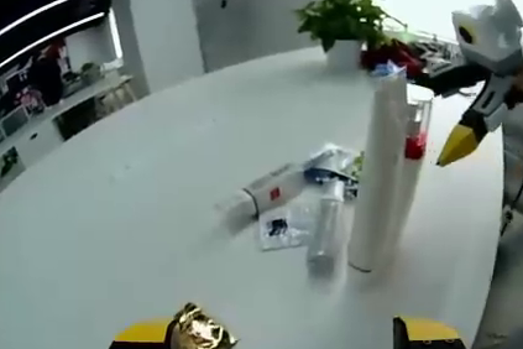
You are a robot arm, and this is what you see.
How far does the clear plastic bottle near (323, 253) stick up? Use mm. roughly 29 millimeters
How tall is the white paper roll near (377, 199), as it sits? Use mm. roughly 183 millimeters
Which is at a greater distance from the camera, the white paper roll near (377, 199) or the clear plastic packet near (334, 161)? the clear plastic packet
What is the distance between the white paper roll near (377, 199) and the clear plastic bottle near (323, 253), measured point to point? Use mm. roughly 105 millimeters
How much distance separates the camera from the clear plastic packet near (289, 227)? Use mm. roughly 301 millimeters
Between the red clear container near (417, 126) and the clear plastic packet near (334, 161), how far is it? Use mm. roughly 221 millimeters
